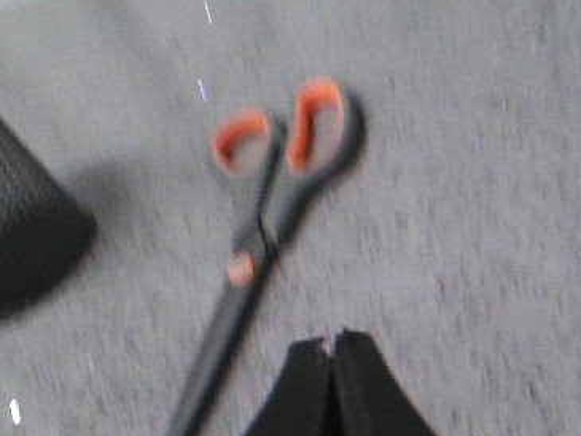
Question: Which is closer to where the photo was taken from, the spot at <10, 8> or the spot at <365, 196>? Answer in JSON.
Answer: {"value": "spot at <365, 196>"}

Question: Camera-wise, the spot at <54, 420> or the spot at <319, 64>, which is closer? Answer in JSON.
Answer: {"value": "spot at <54, 420>"}

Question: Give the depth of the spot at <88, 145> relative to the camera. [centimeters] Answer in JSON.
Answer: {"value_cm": 45.4}

